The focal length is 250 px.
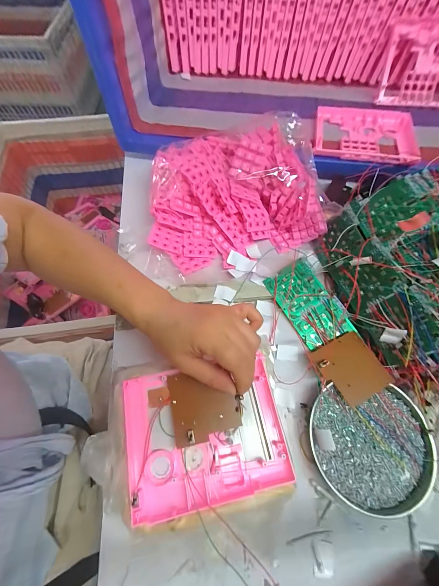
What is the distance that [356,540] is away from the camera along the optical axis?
263 millimetres

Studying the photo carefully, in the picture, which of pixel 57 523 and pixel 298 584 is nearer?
pixel 298 584

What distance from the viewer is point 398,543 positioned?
0.262 metres

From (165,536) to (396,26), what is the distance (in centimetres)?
85.8

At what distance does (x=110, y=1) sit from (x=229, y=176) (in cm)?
27.1

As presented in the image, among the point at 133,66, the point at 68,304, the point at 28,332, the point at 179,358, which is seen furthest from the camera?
the point at 68,304

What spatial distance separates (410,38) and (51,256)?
0.739 metres

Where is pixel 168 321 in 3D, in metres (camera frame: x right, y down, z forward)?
(-0.051, 0.028, 0.247)

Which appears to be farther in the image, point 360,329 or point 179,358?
point 360,329

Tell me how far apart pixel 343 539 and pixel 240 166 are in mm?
473

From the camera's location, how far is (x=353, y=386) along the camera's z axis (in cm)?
29.9

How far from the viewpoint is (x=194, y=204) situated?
1.237 ft

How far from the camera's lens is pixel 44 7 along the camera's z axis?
1.388m

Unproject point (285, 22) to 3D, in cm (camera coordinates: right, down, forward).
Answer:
(13.2, -53.7, 49.2)

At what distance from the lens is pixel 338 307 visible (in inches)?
13.73

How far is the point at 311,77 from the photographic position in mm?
550

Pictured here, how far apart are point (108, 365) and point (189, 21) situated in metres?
0.695

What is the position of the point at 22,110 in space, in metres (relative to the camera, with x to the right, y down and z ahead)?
(-1.165, -1.083, 1.469)

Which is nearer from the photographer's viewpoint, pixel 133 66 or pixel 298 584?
pixel 298 584

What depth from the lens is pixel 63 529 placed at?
299 mm

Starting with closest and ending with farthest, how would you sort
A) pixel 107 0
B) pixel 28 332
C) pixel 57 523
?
1. pixel 57 523
2. pixel 107 0
3. pixel 28 332

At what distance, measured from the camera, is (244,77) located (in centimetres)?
56.8

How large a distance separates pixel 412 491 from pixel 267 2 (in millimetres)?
801
